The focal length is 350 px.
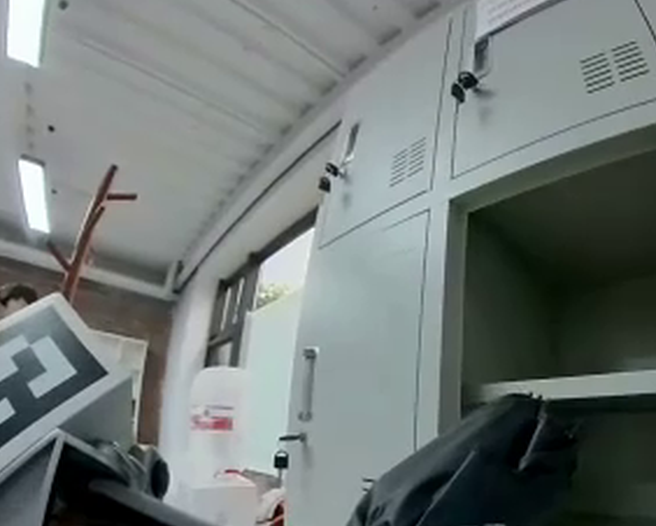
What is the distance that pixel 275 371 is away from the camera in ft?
8.215

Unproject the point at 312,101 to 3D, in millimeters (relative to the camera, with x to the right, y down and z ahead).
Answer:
(-135, -992, 2285)

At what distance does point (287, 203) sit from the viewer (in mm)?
2795

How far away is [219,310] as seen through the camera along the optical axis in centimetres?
411.4

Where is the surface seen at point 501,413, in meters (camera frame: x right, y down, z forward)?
(0.085, 0.076, 0.153)

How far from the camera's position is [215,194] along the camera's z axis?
11.008 ft

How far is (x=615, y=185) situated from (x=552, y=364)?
0.363m

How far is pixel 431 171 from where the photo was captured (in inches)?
17.89

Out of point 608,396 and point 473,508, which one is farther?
point 608,396

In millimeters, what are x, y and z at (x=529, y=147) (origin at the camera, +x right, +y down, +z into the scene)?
(195, -131, 328)

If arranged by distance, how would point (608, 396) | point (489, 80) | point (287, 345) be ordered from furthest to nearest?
point (287, 345) → point (489, 80) → point (608, 396)

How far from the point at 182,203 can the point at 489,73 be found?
135.45 inches

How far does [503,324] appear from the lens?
45.3 centimetres

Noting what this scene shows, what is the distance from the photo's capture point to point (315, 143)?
230.3 centimetres

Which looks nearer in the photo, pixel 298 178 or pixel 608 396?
pixel 608 396

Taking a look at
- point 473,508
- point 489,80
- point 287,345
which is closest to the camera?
point 473,508

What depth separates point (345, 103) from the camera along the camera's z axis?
1.977m

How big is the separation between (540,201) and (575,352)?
1.155ft

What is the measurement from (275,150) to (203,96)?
58.1 centimetres

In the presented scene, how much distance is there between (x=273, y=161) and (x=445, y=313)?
235.6 cm

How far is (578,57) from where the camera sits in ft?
1.056

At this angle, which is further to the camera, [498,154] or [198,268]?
[198,268]

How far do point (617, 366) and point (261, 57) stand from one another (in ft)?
7.361
